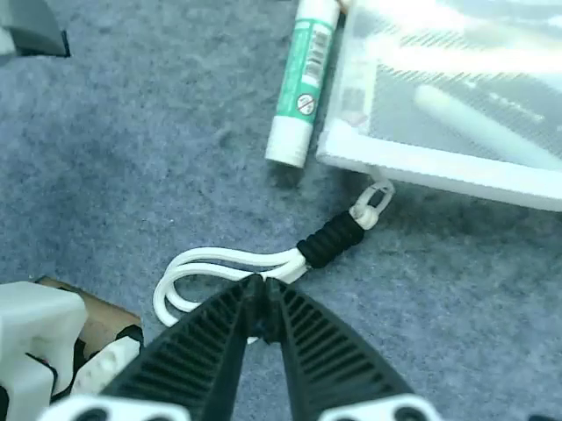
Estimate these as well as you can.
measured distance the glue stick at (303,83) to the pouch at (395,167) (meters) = 0.063
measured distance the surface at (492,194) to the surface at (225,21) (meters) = 0.157
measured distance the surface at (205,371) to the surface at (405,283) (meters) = 0.121
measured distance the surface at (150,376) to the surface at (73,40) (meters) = 0.225
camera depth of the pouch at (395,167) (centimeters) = 14.9
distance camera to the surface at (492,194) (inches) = 5.8
